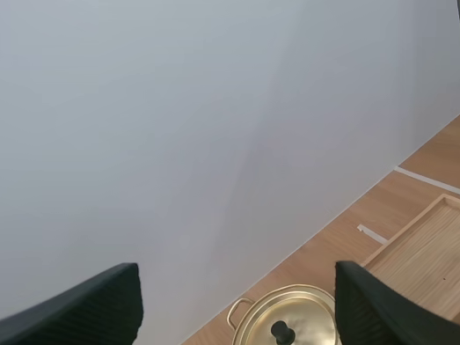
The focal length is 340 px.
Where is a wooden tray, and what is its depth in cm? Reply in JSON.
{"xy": [457, 251], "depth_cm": 52.0}
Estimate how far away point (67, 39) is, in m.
0.393
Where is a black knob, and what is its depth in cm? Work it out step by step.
Pixel: (283, 334)
Opposite edges: (272, 324), (291, 344)
Span in the image = √((291 − 272)² + (344 − 324)²) = 28 px
Physical span ≈ 3.5 cm
Distance from the camera = focal length × physical span / span in the image = 340 × 3.5 / 28 = 42.5 cm
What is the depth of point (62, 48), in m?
0.395
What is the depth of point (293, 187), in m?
0.631
